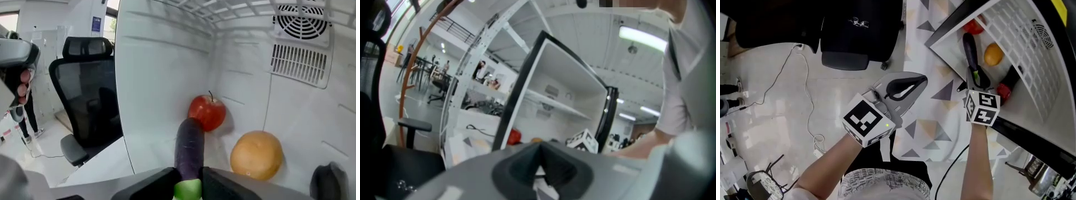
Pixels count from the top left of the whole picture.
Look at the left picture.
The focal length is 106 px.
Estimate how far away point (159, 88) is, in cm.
19.5
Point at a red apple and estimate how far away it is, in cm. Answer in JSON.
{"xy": [207, 111], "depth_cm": 20.4}
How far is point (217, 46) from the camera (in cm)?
21.6
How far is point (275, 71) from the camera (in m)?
0.141
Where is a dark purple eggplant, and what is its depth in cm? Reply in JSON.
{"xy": [190, 142], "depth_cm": 11.2}
